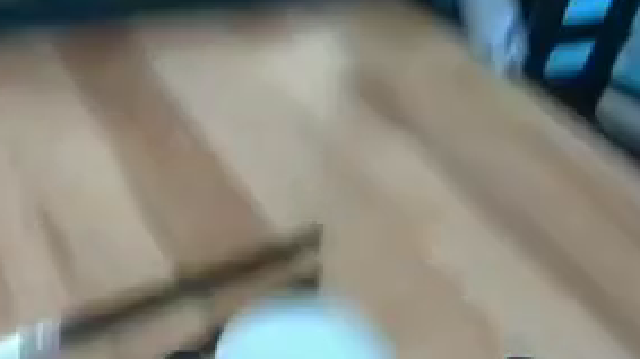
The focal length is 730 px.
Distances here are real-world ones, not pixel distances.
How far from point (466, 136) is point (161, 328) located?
0.625ft

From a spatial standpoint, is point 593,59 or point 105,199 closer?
point 105,199

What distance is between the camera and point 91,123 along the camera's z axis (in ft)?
1.095

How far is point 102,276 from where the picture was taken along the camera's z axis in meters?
0.255

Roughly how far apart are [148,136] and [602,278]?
0.661 ft

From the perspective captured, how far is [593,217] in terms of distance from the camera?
1.057ft

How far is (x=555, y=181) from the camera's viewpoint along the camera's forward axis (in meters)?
0.342

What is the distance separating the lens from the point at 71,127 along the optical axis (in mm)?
328

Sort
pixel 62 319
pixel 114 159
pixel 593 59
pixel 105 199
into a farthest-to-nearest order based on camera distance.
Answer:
pixel 593 59
pixel 114 159
pixel 105 199
pixel 62 319

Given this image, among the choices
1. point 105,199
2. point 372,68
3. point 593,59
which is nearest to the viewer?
point 105,199

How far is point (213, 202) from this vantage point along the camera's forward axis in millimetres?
298

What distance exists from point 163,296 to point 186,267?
0.056 feet

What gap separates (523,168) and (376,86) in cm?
9.1

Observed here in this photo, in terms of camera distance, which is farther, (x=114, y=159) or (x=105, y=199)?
(x=114, y=159)

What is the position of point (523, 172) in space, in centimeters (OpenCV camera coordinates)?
(9.4, -0.2, 34.5)

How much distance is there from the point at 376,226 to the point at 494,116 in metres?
0.121

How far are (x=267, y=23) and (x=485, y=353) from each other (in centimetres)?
26.0

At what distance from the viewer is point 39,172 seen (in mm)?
299

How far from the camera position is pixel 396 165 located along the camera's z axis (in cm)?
33.7

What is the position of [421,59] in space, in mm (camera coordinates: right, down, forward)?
(57, -66, 428)

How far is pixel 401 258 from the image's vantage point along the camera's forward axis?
0.283m

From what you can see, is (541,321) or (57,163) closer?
(541,321)

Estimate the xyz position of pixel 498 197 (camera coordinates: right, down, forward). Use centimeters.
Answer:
(7.8, 0.9, 32.6)
